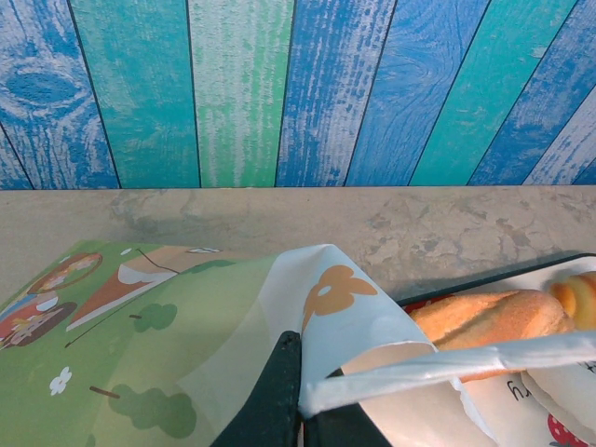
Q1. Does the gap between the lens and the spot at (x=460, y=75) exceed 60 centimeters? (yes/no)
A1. no

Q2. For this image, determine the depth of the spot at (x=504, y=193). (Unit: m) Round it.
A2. 0.51 meters

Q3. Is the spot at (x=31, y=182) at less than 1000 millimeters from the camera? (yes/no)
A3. yes

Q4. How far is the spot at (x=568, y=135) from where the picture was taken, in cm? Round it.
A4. 49 centimeters

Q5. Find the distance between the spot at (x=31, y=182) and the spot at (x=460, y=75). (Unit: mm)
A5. 504 millimeters

